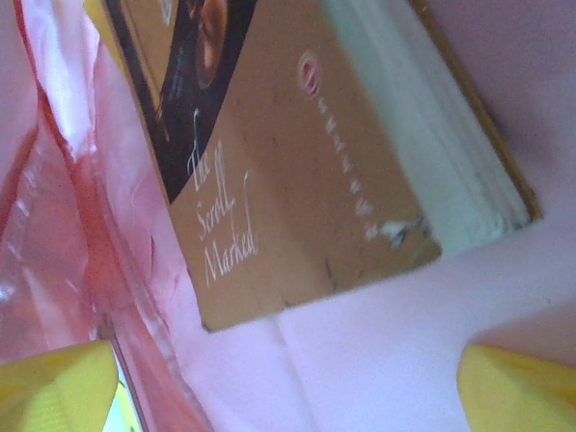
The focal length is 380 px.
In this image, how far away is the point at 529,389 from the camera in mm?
68

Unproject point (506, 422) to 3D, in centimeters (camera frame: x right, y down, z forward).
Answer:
(4.3, 4.1, 7.5)

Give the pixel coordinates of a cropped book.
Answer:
[295, 167]

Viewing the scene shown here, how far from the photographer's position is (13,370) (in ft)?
0.245

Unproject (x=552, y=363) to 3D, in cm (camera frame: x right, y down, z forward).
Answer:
(5.5, 3.1, 7.9)

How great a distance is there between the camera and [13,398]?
0.212 feet

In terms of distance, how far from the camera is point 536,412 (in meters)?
0.066

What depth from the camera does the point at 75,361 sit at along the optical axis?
7.9cm

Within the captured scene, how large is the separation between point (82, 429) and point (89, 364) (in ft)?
0.043

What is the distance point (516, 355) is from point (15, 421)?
0.318 ft

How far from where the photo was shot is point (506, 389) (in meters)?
0.074

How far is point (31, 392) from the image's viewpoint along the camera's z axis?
0.066 metres

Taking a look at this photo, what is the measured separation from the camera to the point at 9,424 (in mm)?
60
